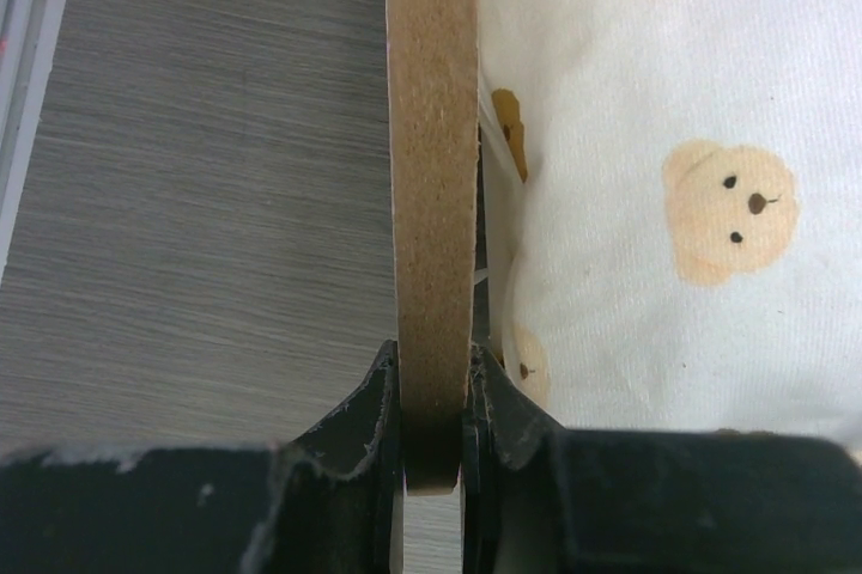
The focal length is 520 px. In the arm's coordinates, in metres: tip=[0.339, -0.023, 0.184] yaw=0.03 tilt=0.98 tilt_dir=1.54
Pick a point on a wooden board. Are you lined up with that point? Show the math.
Wooden board: pixel (433, 215)
Going straight down, the gripper lands at: (420, 346)
Offset right in the picture: about -0.006 m, ignoring height (the point only appears right of the landing spot because of the viewpoint)
Offset up in the picture: about 0.023 m
Picture right, in the arm's axes = (cos(yaw), sin(yaw)) = (cos(0.03), sin(0.03)) = (1.000, 0.030)
Picture up, in the arm's axes = (-sin(yaw), cos(yaw)) = (-0.030, 1.000)
Move = offset right * picture right + offset up * picture up = -0.006 * (1.000, 0.030) + 0.023 * (-0.030, 1.000) = (-0.007, 0.023) m
New position = tip + move = (0.339, -0.023) + (-0.007, 0.023) = (0.332, 0.000) m
Length of the move = sqrt((-0.007)^2 + 0.023^2) = 0.024 m
Lined up (within 0.02 m)? 0.024 >= 0.02, so no
